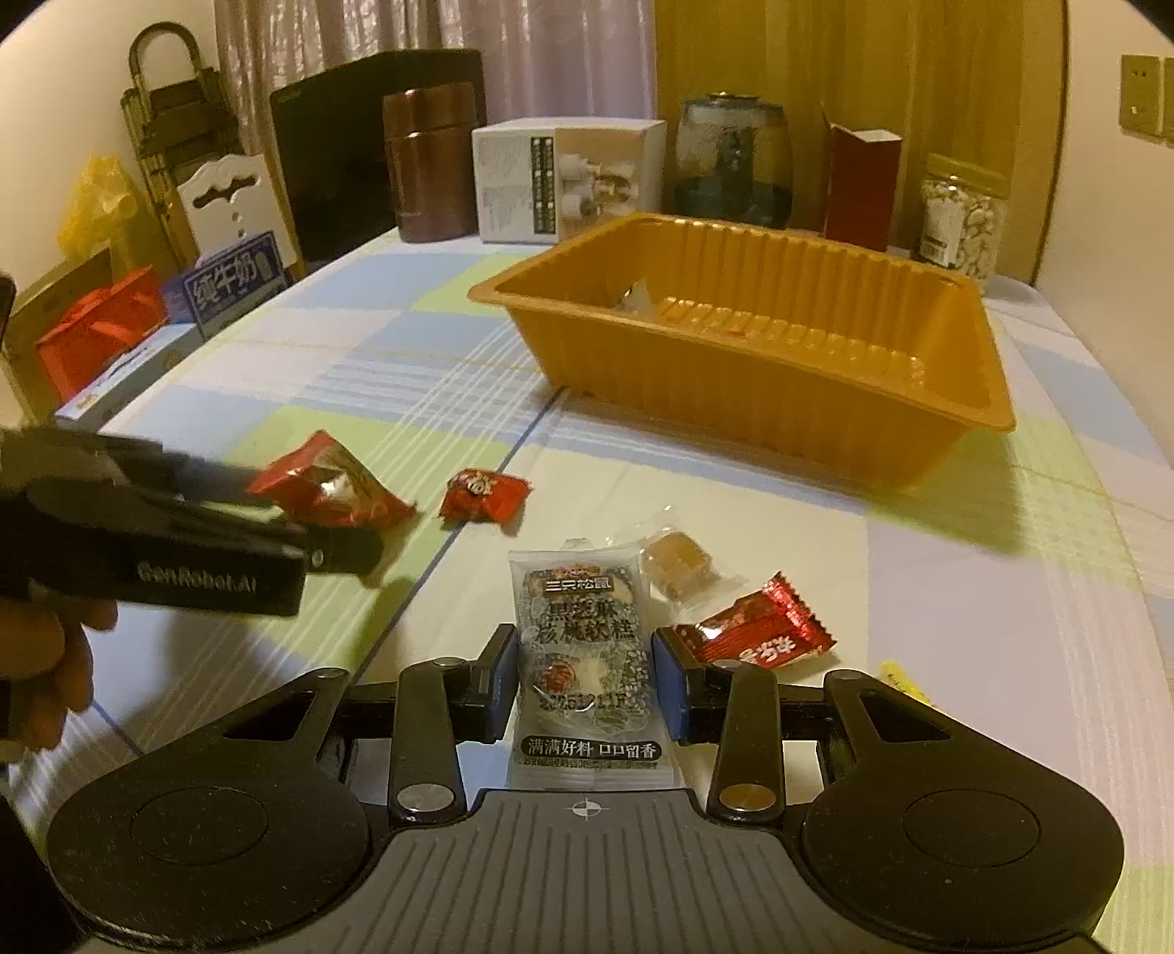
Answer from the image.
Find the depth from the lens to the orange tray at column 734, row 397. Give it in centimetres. 24.8
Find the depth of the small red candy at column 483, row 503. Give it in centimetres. 23.7
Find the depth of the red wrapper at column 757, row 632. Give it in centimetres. 17.2
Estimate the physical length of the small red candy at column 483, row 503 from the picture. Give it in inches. 1.4
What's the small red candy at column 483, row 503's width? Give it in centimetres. 2.4
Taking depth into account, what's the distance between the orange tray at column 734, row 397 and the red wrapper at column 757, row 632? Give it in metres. 0.121
